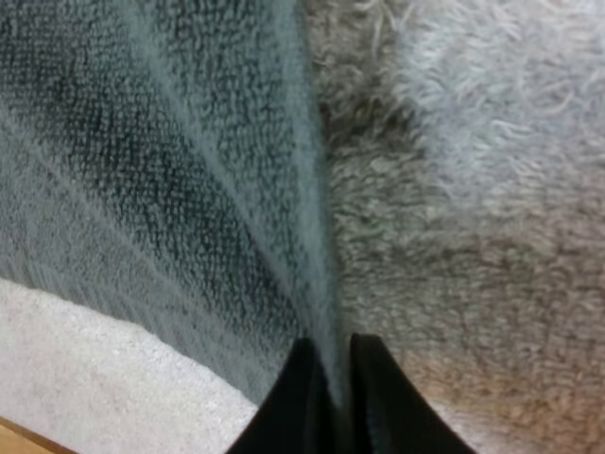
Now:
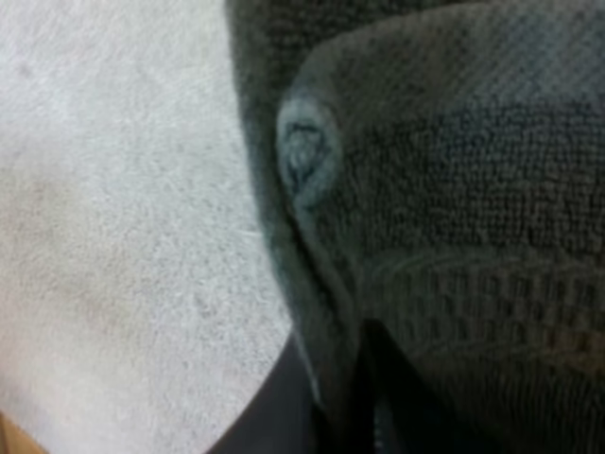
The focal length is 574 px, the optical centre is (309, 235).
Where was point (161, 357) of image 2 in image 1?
out of view
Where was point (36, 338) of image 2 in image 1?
out of view
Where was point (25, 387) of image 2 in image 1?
out of view
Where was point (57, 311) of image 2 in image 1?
out of view
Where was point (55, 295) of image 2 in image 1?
out of view
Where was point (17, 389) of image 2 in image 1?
out of view
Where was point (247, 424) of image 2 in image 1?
on the gripper
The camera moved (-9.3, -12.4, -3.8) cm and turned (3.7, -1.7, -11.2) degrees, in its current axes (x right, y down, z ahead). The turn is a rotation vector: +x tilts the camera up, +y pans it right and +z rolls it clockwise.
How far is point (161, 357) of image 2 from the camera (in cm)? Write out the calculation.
In image 1: out of view, so can't triangulate
Depth by eye ≈ 30.7 cm
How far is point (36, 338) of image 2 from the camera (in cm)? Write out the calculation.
In image 1: out of view, so can't triangulate
Depth by eye ≈ 41.4 cm
